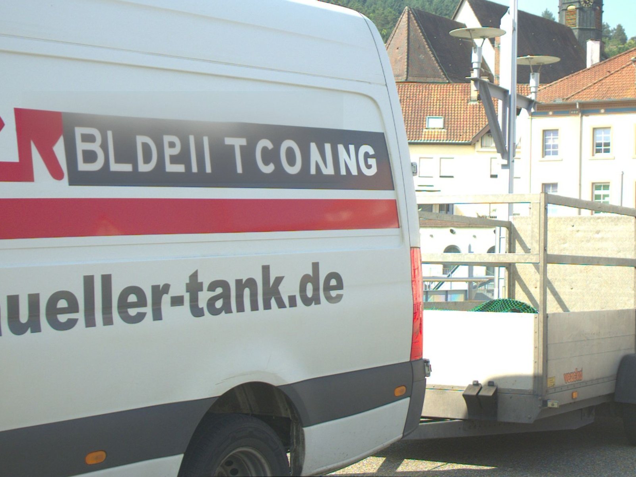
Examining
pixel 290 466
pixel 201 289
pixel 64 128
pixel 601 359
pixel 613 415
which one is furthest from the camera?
pixel 613 415

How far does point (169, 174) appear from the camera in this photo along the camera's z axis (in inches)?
214

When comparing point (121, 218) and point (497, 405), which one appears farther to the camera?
point (497, 405)

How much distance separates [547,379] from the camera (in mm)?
8532

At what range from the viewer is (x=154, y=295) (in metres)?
5.31

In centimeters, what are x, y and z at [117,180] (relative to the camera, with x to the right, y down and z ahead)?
(-77, -22, 522)

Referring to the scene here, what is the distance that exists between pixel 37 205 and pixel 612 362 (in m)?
5.65

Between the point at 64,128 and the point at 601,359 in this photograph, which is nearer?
the point at 64,128

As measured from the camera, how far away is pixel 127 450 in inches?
203

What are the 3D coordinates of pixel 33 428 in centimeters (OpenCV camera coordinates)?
(-101, 67, 484)

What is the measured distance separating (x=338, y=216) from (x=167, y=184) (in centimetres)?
113

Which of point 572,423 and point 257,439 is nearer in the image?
point 257,439

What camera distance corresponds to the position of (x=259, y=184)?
5.87 metres

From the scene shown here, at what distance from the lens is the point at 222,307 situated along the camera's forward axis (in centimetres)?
562

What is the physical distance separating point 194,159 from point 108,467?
1.30m

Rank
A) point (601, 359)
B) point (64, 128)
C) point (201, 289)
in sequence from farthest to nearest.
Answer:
1. point (601, 359)
2. point (201, 289)
3. point (64, 128)

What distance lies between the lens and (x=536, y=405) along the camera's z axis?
28.0ft

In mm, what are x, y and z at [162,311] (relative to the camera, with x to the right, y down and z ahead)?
(-600, 280, 5253)

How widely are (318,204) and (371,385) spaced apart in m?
0.93

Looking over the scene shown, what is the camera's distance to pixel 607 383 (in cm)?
937

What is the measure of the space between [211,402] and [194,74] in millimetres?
1344

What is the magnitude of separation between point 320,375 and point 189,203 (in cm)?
111

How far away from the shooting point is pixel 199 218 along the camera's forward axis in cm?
557
